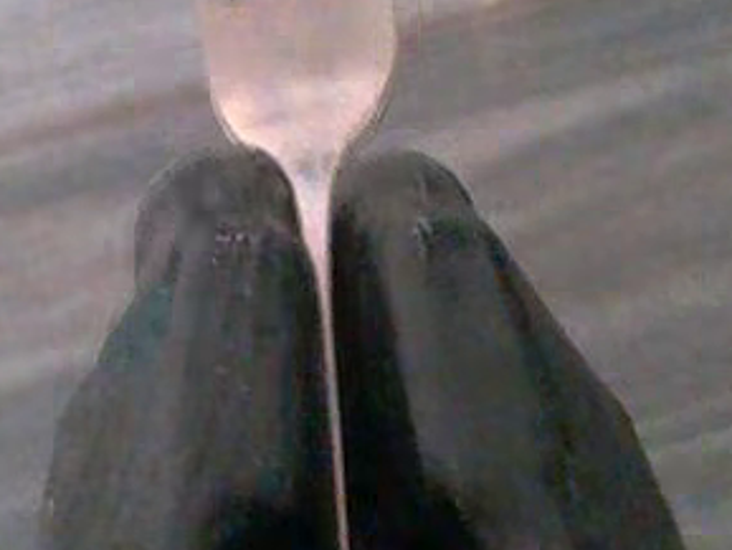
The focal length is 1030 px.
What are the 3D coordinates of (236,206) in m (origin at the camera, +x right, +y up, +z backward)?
(-0.010, 0.006, -0.083)

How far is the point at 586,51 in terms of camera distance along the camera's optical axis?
215 millimetres

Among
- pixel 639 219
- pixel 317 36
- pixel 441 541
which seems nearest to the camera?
pixel 441 541

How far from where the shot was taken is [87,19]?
0.898 feet

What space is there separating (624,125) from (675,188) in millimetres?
20

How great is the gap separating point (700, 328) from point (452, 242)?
93mm

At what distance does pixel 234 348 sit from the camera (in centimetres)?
6.7

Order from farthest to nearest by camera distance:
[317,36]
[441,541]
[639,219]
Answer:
[639,219] > [317,36] > [441,541]

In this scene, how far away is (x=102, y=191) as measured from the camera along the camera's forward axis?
0.21m

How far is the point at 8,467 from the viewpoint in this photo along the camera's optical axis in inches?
6.48

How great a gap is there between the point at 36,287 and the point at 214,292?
0.14m

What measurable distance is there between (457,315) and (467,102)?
0.14m

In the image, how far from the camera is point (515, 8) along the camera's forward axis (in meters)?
0.23

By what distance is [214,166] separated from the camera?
91 mm

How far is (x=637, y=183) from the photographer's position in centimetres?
18.4

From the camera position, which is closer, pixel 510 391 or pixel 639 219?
pixel 510 391

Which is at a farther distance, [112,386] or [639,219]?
[639,219]

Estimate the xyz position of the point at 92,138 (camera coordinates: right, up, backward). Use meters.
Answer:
(-0.063, 0.031, -0.230)

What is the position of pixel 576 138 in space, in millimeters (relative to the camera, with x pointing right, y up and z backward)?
(39, 26, -196)

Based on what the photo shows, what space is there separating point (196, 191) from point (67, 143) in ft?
0.51

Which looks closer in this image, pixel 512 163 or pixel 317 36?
pixel 317 36

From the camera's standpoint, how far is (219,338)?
6.8cm

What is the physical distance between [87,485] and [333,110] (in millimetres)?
57
